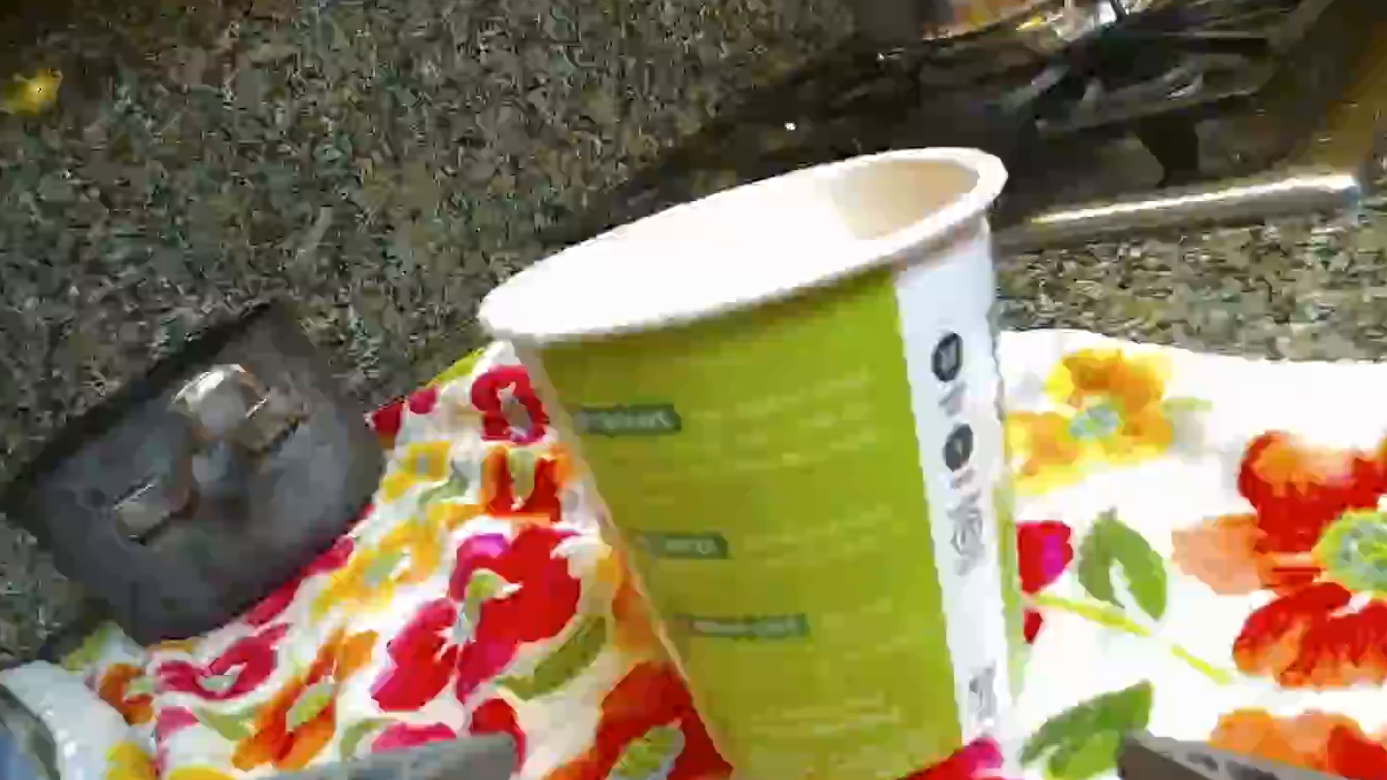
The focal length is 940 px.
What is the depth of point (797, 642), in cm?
14.8
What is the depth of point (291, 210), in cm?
57.0
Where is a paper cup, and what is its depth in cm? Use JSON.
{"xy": [766, 364], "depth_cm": 12.2}
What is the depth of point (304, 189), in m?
0.575
